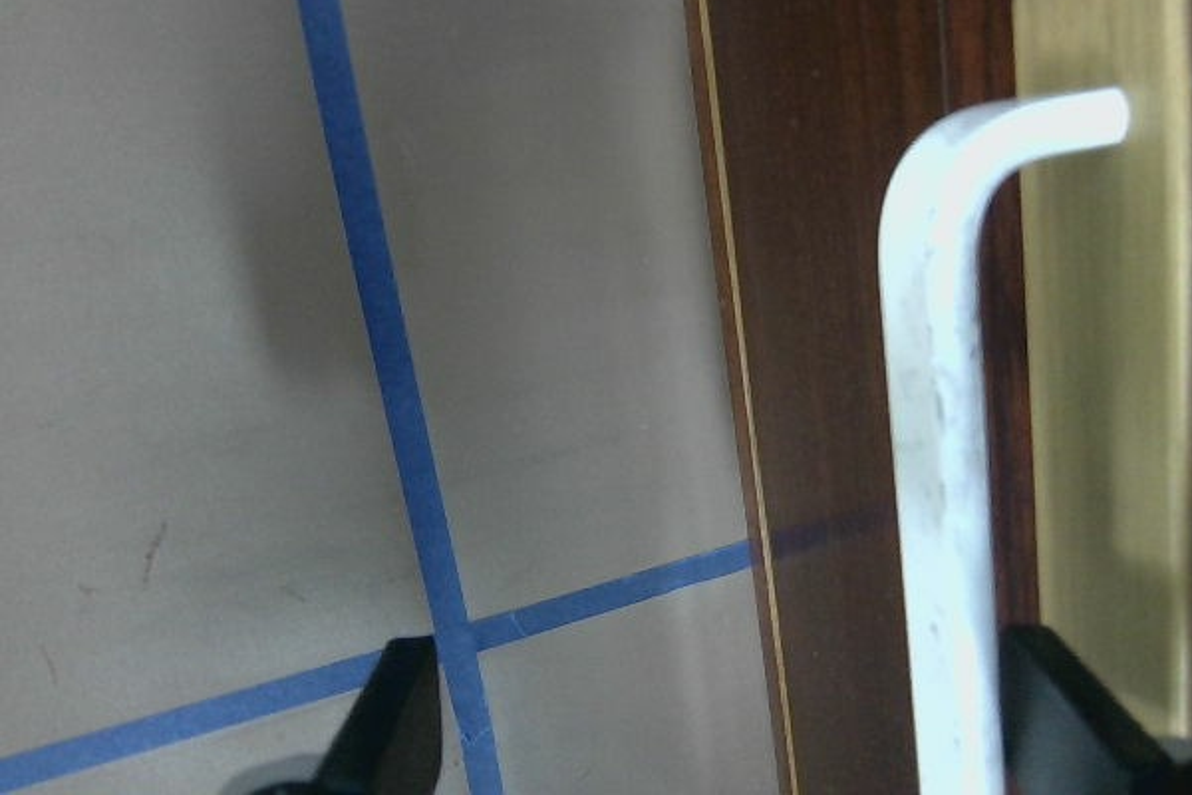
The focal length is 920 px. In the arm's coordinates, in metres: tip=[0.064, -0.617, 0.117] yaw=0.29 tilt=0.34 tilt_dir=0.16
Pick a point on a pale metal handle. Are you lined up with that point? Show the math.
Pale metal handle: at (934, 438)
Going straight down, the gripper lands at: (551, 457)
Offset right in the picture ≈ 0.018 m
Offset up in the picture ≈ 0.046 m
Picture right, in the arm's axes = (cos(yaw), sin(yaw)) = (cos(0.29), sin(0.29)) = (0.958, 0.286)
Picture up, in the arm's axes = (-sin(yaw), cos(yaw)) = (-0.286, 0.958)
Move = offset right · picture right + offset up · picture up = 0.018 · (0.958, 0.286) + 0.046 · (-0.286, 0.958) = (0.004, 0.049) m
Goal = tip + move = (0.064, -0.617) + (0.004, 0.049) = (0.068, -0.568) m
Length of the move = √(0.004² + 0.049²) = 0.049 m
Lined up (within 0.02 m)? 0.049 ≥ 0.02, so no
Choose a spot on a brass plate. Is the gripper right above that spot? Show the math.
Brass plate: at (1115, 340)
Going straight down, the gripper lands at: (551, 457)
Offset right in the picture ≈ 0.047 m
Offset up in the picture ≈ 0.058 m
Picture right, in the arm's axes = (cos(yaw), sin(yaw)) = (cos(0.29), sin(0.29)) = (0.958, 0.286)
Picture up, in the arm's axes = (-sin(yaw), cos(yaw)) = (-0.286, 0.958)
Move = offset right · picture right + offset up · picture up = 0.047 · (0.958, 0.286) + 0.058 · (-0.286, 0.958) = (0.028, 0.069) m
Goal = tip + move = (0.064, -0.617) + (0.028, 0.069) = (0.092, -0.548) m
Length of the move = √(0.028² + 0.069²) = 0.074 m
Lined up (within 0.02 m)? 0.074 ≥ 0.02, so no
